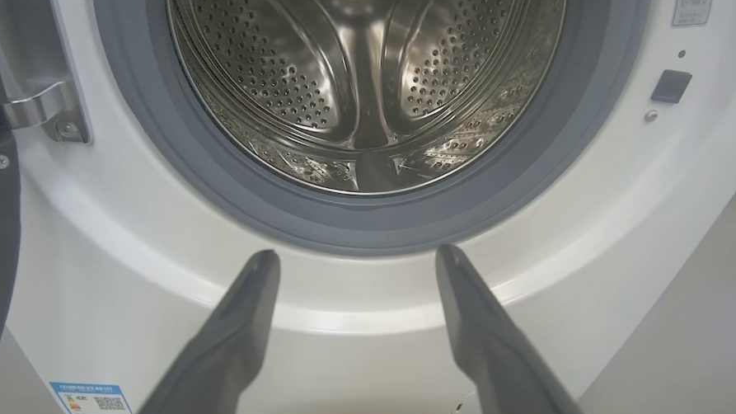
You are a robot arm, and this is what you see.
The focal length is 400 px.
**Question:** I want to know how far the surface at (311, 140) is from the camera. No need to be exact.
**Answer:** 634 millimetres

**Question:** Which is closest to the camera between the surface at (466, 63) and the surface at (613, 107)?
**Answer:** the surface at (613, 107)

**Question:** Guess how far the surface at (582, 376) is from the lens. No need to be exact.
**Answer:** 452 millimetres

**Question:** What's the camera's distance to the surface at (239, 173)? No need to be exact.
**Answer:** 309 millimetres

**Question:** Depth reading at the surface at (353, 234)? No need to be exact.
**Answer:** 333 millimetres

**Question:** Would you say the surface at (503, 396) lies more than 40 millimetres from where the camera is? Return a boolean.
**Answer:** true

**Question:** I need the actual distance from the surface at (466, 63) to the surface at (613, 107), not the on-screen one. No need to be exact.
**Answer:** 360 millimetres

**Question:** Measure the straight-line distance from the surface at (503, 396) to the surface at (353, 234). No need to be exact.
**Answer:** 268 millimetres

